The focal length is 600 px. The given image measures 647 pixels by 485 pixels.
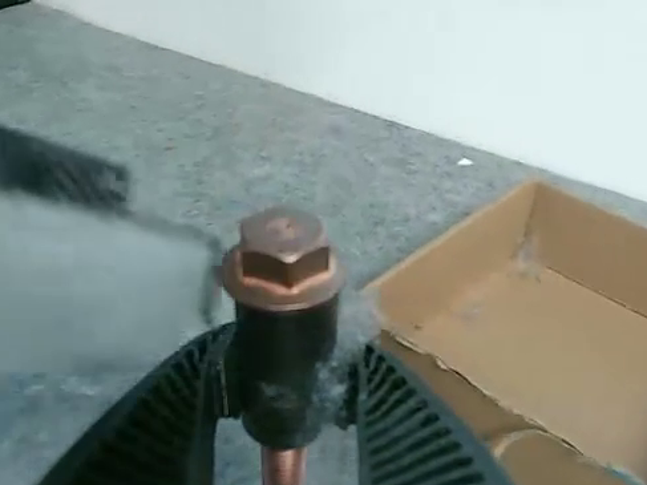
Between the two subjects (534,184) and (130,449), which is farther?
(534,184)

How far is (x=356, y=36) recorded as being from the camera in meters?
0.50

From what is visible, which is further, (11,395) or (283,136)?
(283,136)

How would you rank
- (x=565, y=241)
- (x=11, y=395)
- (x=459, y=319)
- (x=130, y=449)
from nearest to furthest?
(x=130, y=449) → (x=11, y=395) → (x=459, y=319) → (x=565, y=241)

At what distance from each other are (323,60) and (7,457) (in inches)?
15.75

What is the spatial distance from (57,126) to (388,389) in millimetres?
428

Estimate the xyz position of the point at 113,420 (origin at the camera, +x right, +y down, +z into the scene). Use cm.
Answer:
(-3.2, 2.7, 9.2)

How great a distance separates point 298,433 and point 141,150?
1.188ft

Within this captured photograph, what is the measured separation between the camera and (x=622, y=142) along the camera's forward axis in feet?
1.41

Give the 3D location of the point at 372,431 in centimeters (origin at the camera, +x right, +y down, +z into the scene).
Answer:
(0.8, 3.1, 9.8)

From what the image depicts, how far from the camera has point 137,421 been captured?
3.66 inches

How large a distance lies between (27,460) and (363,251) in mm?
202

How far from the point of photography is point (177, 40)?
2.001 feet

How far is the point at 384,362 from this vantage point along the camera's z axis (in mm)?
115

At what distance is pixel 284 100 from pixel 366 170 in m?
0.14

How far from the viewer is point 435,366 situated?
225 millimetres

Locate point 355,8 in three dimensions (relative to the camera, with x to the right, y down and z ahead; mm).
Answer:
(26, -191, 486)

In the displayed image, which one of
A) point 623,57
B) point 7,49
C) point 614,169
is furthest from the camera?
point 7,49

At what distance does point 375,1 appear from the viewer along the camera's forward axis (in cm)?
47.5

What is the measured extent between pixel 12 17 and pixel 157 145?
1.173 ft

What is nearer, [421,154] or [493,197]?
[493,197]

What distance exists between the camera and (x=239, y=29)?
560 millimetres

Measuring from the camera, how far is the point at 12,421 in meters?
0.25
